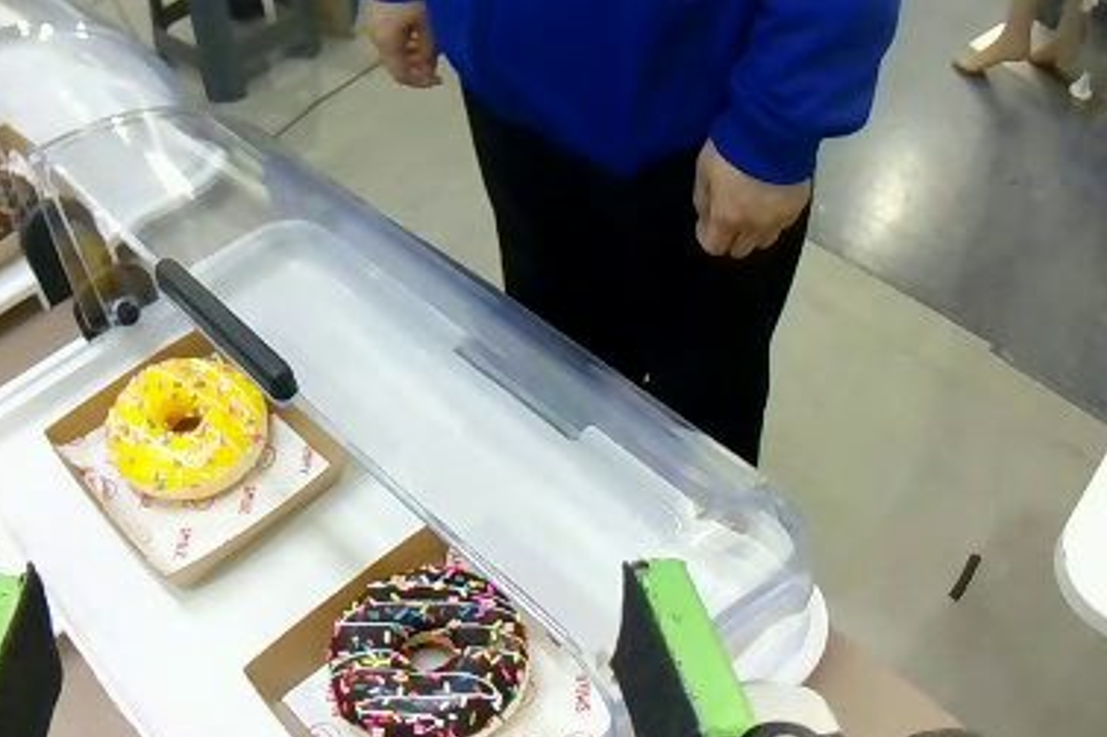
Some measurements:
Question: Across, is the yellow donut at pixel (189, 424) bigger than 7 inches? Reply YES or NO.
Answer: NO

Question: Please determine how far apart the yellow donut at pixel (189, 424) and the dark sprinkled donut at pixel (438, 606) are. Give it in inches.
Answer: The real-world distance between the yellow donut at pixel (189, 424) and the dark sprinkled donut at pixel (438, 606) is approximately 7.8 inches.

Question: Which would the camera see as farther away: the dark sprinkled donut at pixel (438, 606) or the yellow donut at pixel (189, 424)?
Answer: Of the pair the dark sprinkled donut at pixel (438, 606) and the yellow donut at pixel (189, 424), the one farther out is the yellow donut.

